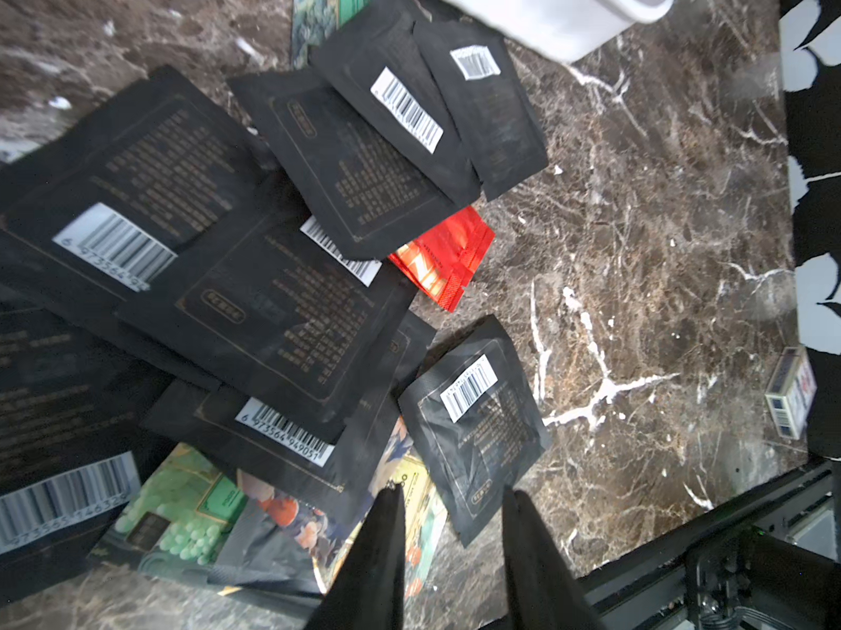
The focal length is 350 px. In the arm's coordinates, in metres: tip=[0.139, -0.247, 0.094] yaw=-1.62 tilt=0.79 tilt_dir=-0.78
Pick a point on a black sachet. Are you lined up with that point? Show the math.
Black sachet: at (474, 426)
Going straight down, the gripper lands at: (375, 445)
Gap right in the picture ~ 0.057 m
Gap up in the picture ~ 0.000 m
Picture right, in the arm's axes = (cos(yaw), sin(yaw)) = (cos(-1.62), sin(-1.62)) = (-0.049, -0.999)
Picture up, in the arm's axes = (-sin(yaw), cos(yaw)) = (0.999, -0.049)
Move = gap right * picture right + gap up * picture up = 0.057 * (-0.049, -0.999) + 0.000 * (0.999, -0.049) = (-0.003, -0.057) m
New position = tip + move = (0.139, -0.247) + (-0.003, -0.057) = (0.136, -0.304) m
Length of the move = sqrt((-0.003)**2 + (-0.057)**2) = 0.057 m
Lined up (within 0.02 m)? 0.057 >= 0.02, so no
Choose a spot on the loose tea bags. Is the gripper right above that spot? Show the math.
Loose tea bags: at (294, 305)
Going straight down, the gripper lands at: (375, 445)
Gap right in the picture ~ -0.034 m
Gap up in the picture ~ 0.054 m
Picture right, in the arm's axes = (cos(yaw), sin(yaw)) = (cos(-1.62), sin(-1.62)) = (-0.049, -0.999)
Picture up, in the arm's axes = (-sin(yaw), cos(yaw)) = (0.999, -0.049)
Move = gap right * picture right + gap up * picture up = -0.034 * (-0.049, -0.999) + 0.054 * (0.999, -0.049) = (0.056, 0.031) m
New position = tip + move = (0.139, -0.247) + (0.056, 0.031) = (0.195, -0.216) m
Length of the move = sqrt(0.056**2 + 0.031**2) = 0.064 m
Lined up (within 0.02 m)? 0.064 >= 0.02, so no
